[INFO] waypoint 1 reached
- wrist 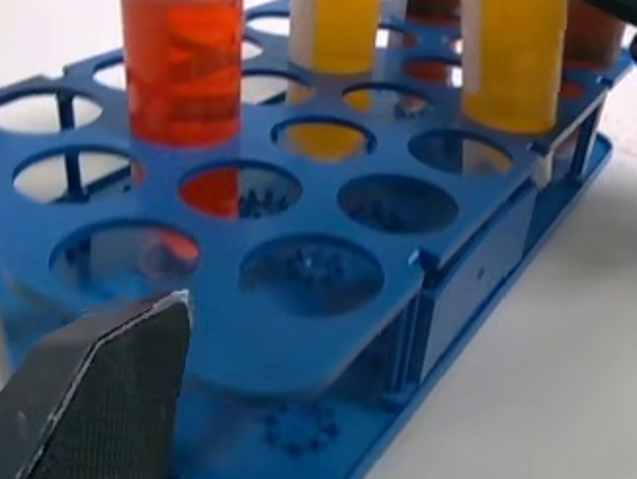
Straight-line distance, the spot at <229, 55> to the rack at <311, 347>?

Approx. 88 mm

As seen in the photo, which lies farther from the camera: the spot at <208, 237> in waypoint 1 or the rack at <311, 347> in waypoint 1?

The spot at <208, 237> in waypoint 1

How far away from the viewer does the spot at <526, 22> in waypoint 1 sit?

Approx. 202 mm

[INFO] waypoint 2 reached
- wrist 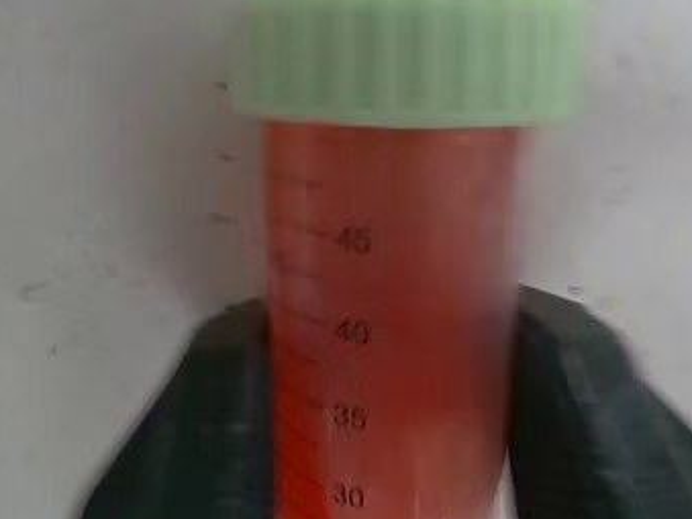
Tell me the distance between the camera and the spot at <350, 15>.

Approx. 67 mm

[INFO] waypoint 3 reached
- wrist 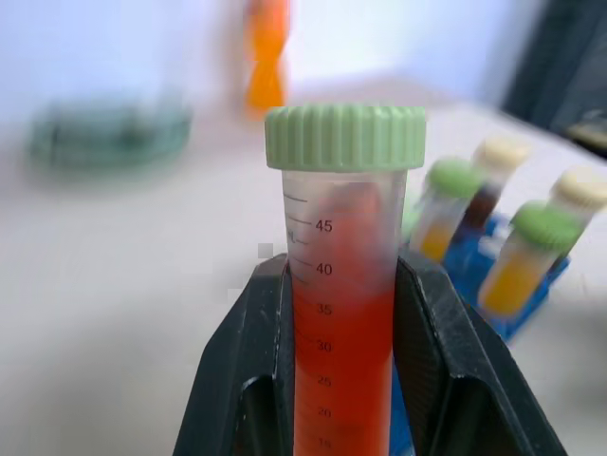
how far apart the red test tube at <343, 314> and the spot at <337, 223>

Approx. 20 mm

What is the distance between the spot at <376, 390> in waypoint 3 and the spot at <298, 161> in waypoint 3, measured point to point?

Approx. 58 mm

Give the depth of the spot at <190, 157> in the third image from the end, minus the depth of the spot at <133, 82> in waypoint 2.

96 mm

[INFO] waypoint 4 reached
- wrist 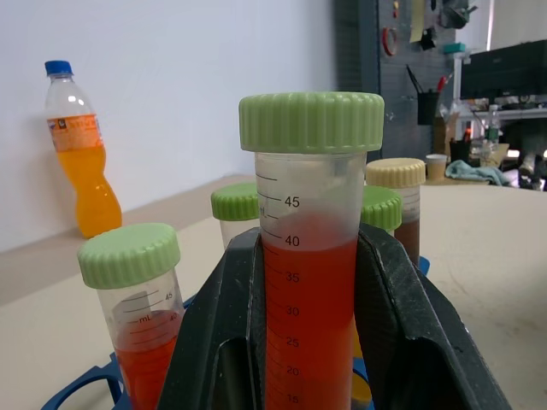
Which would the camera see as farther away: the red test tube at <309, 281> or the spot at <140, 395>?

The spot at <140, 395>

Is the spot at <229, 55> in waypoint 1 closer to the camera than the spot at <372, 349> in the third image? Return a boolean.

False

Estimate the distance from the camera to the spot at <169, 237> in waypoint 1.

Approx. 168 mm

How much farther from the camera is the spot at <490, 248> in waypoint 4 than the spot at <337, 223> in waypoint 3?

272 mm

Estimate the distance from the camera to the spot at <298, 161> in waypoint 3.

Approx. 69 mm

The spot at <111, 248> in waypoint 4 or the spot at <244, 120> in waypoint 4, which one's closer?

The spot at <244, 120> in waypoint 4

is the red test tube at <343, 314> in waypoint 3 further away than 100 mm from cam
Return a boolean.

False

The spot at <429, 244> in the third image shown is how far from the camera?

Approx. 279 mm

